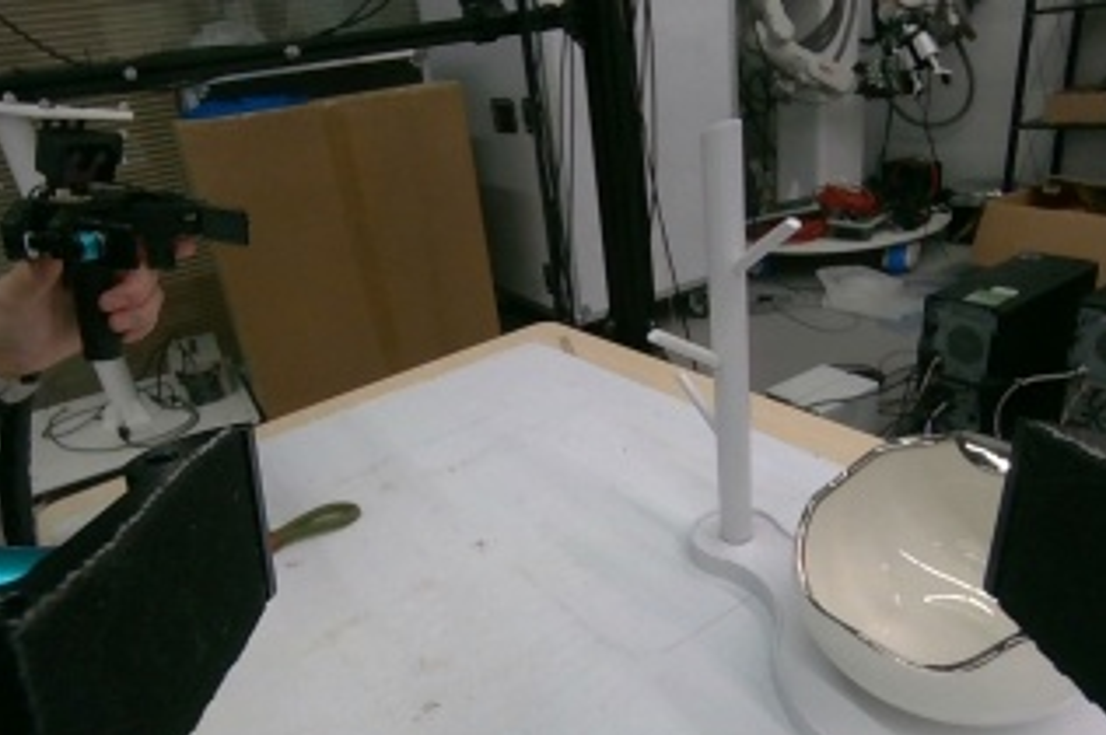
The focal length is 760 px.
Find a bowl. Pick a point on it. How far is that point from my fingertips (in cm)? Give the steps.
Where the fingertips would meet: pixel (605, 463), depth ~ 11.2 cm
Bowl: pixel (908, 624), depth ~ 36.2 cm
Forward = object depth - fingertip depth = 36.2 - 11.2 = 25.0 cm
Right of the fingertips ~ 16.5 cm
Down from the fingertips ~ 9.2 cm
Straight-line distance = sqrt(forward**2 + right**2 + down**2) = sqrt(25.0**2 + 16.5**2 + 9.2**2) = 31.3 cm
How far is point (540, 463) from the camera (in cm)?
62.6
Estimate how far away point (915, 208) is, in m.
3.239
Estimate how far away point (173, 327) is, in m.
2.581
